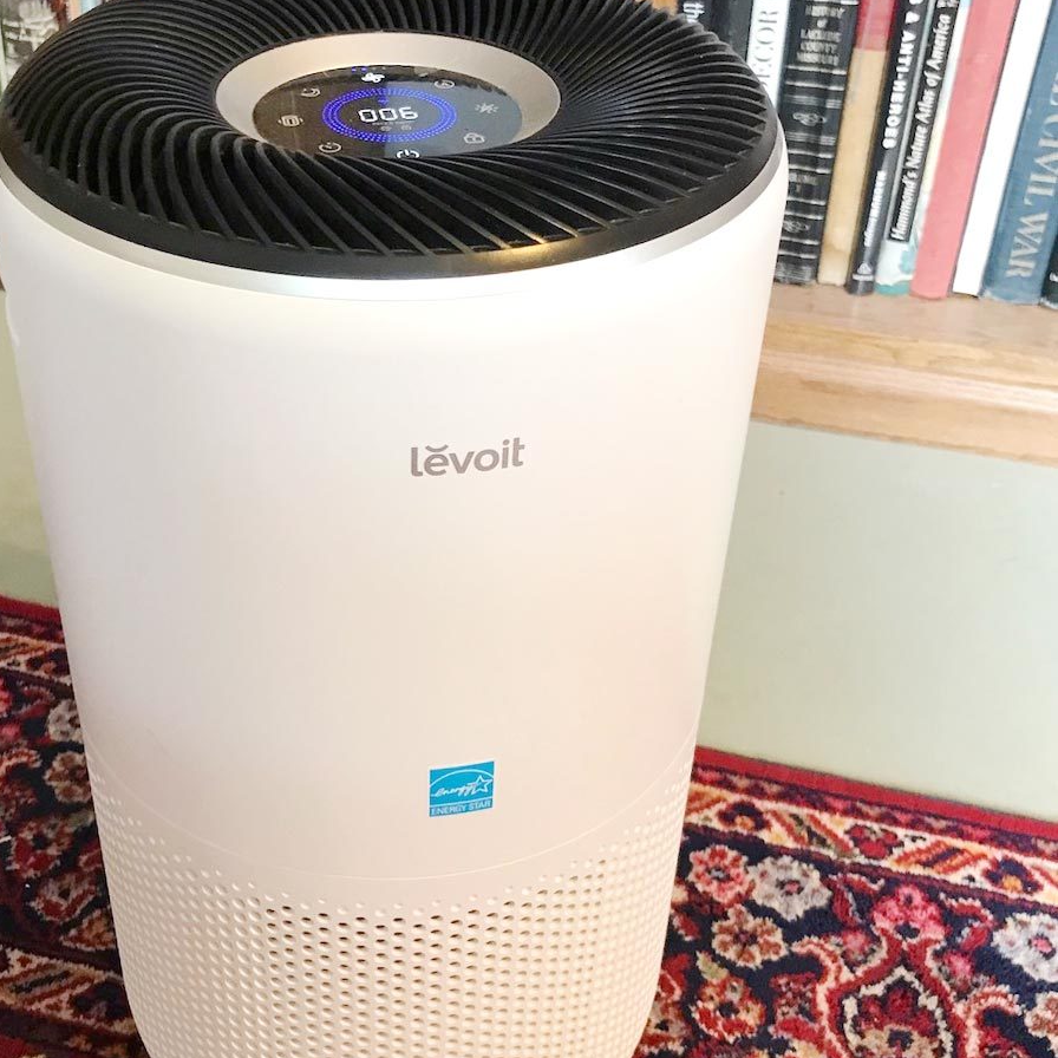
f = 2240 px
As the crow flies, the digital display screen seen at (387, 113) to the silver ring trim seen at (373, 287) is 14.6 centimeters.
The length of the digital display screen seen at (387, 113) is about 10.1 centimeters.
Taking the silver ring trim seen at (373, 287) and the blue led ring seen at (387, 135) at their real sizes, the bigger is the silver ring trim.
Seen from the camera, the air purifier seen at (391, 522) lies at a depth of 77.0 centimeters.
